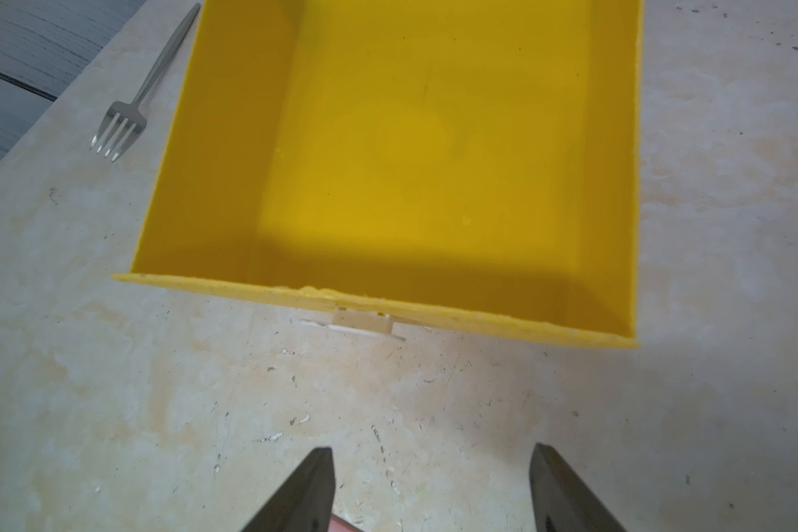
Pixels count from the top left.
Across and up/down, how far is the fork seen at <119, 126> from where the TCP is pointing? No need to be exact.
328 millimeters to the left and 74 millimeters up, then it's aligned.
how far away is the fork seen at <119, 126> from the camera in this shot
No need to be exact.
Depth: 320 millimeters.
